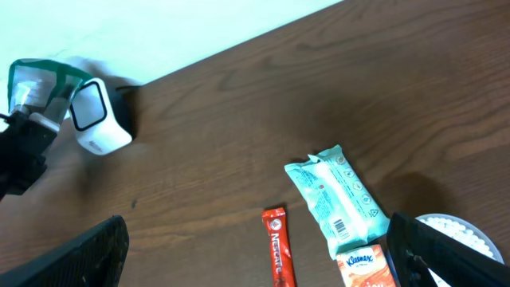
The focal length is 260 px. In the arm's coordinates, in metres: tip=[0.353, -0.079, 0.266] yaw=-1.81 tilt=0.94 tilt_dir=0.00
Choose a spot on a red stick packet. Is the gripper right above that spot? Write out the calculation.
Red stick packet: at (273, 216)
Where the gripper would land: (321, 263)
Gap right in the image ≈ -0.058 m
Gap up in the image ≈ 0.061 m
Image right, in the arm's axes = (cos(yaw), sin(yaw)) = (cos(-1.81), sin(-1.81)) = (-0.237, -0.972)
Image up, in the arm's axes = (-sin(yaw), cos(yaw)) = (0.972, -0.237)
Move = gap right × image right + gap up × image up = -0.058 × (-0.237, -0.972) + 0.061 × (0.972, -0.237) = (0.073, 0.042) m
Target = tip + move = (0.353, -0.079) + (0.073, 0.042) = (0.426, -0.037) m
Distance to move = √(0.073² + 0.042²) = 0.084 m
Lined up (within 0.02 m)? 0.084 ≥ 0.02, so no
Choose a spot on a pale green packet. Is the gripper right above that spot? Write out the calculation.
Pale green packet: at (349, 216)
Where the gripper would land: (321, 263)
Gap right in the image ≈ 0.042 m
Gap up in the image ≈ 0.052 m
Image right, in the arm's axes = (cos(yaw), sin(yaw)) = (cos(-1.81), sin(-1.81)) = (-0.237, -0.972)
Image up, in the arm's axes = (-sin(yaw), cos(yaw)) = (0.972, -0.237)
Move = gap right × image right + gap up × image up = 0.042 × (-0.237, -0.972) + 0.052 × (0.972, -0.237) = (0.041, -0.053) m
Target = tip + move = (0.353, -0.079) + (0.041, -0.053) = (0.394, -0.132) m
Distance to move = √(0.041² + (-0.053)²) = 0.067 m
Lined up (within 0.02 m)? 0.067 ≥ 0.02, so no
